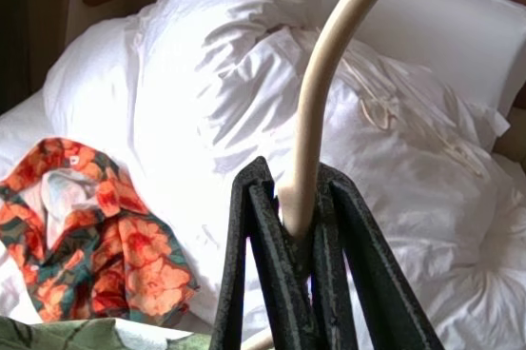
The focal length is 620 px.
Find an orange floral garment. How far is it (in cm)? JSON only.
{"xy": [109, 274], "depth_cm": 92.9}
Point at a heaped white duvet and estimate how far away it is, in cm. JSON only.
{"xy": [502, 271], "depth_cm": 108.4}
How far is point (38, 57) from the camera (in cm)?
205.2
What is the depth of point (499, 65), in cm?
131.2
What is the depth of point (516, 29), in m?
1.27
